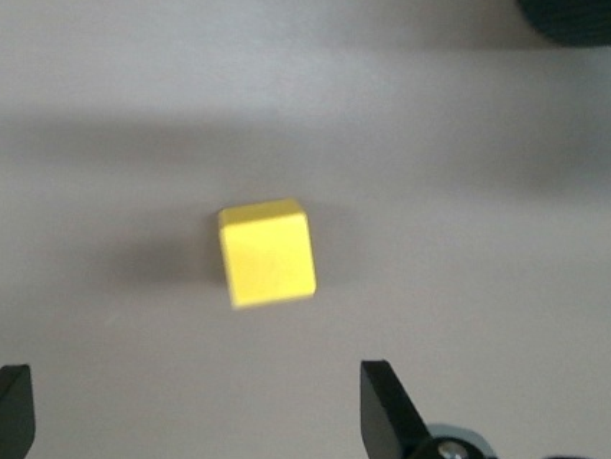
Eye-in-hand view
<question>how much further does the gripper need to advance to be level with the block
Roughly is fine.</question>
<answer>16 cm</answer>
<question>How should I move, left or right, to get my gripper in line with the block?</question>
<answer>right</answer>
